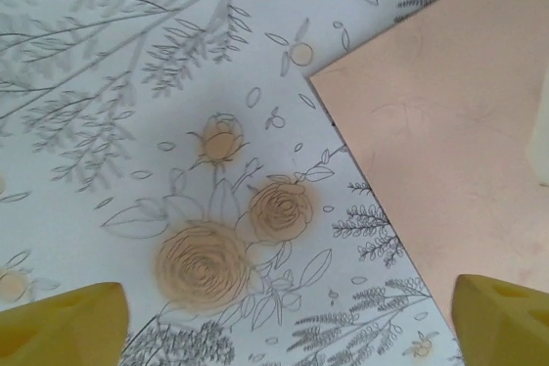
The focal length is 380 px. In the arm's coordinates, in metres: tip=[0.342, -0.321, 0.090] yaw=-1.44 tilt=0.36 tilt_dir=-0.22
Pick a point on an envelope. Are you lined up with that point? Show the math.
Envelope: at (452, 148)
Spot straight below the gripper: (264, 220)
Error right in the picture ≈ 0.082 m
Error up in the picture ≈ 0.028 m
Picture right, in the arm's axes = (cos(yaw), sin(yaw)) = (cos(-1.44), sin(-1.44)) = (0.130, -0.991)
Picture up, in the arm's axes = (-sin(yaw), cos(yaw)) = (0.991, 0.130)
Move = error right × picture right + error up × picture up = 0.082 × (0.130, -0.991) + 0.028 × (0.991, 0.130) = (0.038, -0.078) m
Target = tip + move = (0.342, -0.321) + (0.038, -0.078) = (0.380, -0.399) m
Length of the move = √(0.038² + (-0.078)²) = 0.087 m
Lined up (within 0.02 m)? 0.087 ≥ 0.02, so no
